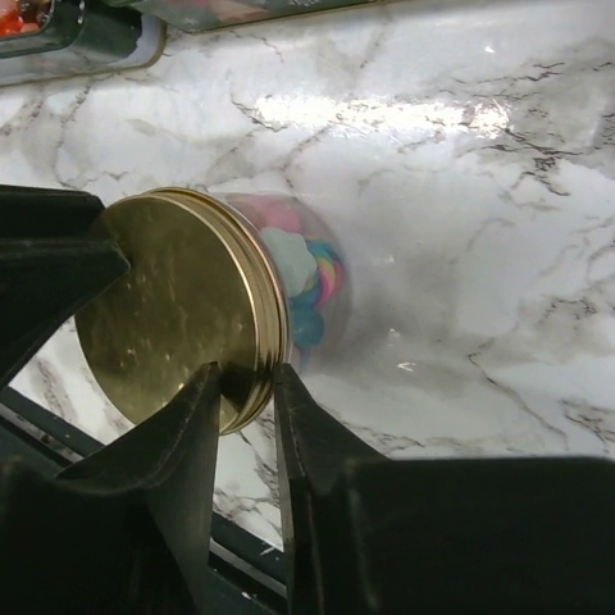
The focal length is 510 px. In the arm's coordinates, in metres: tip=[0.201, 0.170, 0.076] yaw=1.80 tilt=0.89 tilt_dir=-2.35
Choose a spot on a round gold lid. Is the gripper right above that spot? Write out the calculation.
Round gold lid: at (196, 301)
Where the gripper would land: (246, 376)
Offset right in the picture ≈ -0.014 m
Offset up in the picture ≈ 0.022 m
Picture right, in the arm's axes = (cos(yaw), sin(yaw)) = (cos(1.80), sin(1.80)) = (-0.227, 0.974)
Picture up, in the arm's axes = (-sin(yaw), cos(yaw)) = (-0.974, -0.227)
Move = offset right * picture right + offset up * picture up = -0.014 * (-0.227, 0.974) + 0.022 * (-0.974, -0.227) = (-0.018, -0.019) m
Goal = tip + move = (0.201, 0.170) + (-0.018, -0.019) = (0.183, 0.151) m
Length of the move = sqrt((-0.018)^2 + (-0.019)^2) = 0.026 m
Lined up (within 0.02 m)? 0.026 >= 0.02, so no
